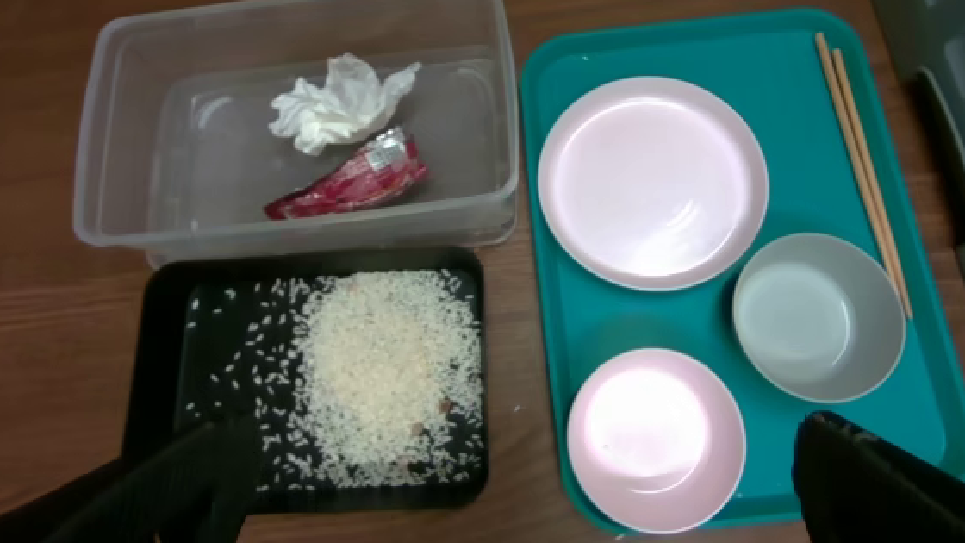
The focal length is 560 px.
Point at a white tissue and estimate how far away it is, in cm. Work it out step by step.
Location: (331, 114)
Opposite edges: (327, 68), (368, 135)
Size in pixels = sqrt((368 - 327)^2 + (135 - 68)^2) = 79 px
Actual size: about 6.0 cm
Depth = focal length * actual size / size in pixels = 560 * 6.0 / 79 = 42.5 cm
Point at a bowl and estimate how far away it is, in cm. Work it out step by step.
Location: (817, 312)
Opposite edges: (762, 375), (875, 263)
Size in pixels = sqrt((875 - 762)^2 + (375 - 263)^2) = 159 px
Actual size: about 11.6 cm
Depth = focal length * actual size / size in pixels = 560 * 11.6 / 159 = 40.9 cm
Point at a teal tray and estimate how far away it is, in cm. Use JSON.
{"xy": [745, 54], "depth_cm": 50.9}
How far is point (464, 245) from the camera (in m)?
0.467
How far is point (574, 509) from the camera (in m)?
0.415
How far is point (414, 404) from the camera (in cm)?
43.9
